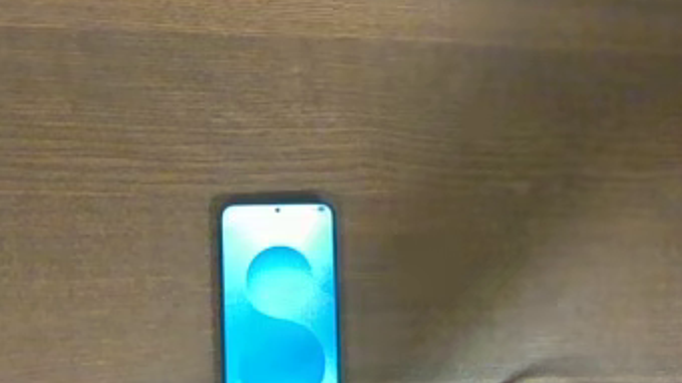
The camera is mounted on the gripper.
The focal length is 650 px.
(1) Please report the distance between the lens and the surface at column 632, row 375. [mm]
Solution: 499
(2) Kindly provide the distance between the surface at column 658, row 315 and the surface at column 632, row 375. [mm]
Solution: 50
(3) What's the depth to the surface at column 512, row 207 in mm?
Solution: 482
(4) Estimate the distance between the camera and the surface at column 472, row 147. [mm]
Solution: 476
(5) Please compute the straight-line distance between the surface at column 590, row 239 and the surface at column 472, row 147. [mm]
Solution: 115
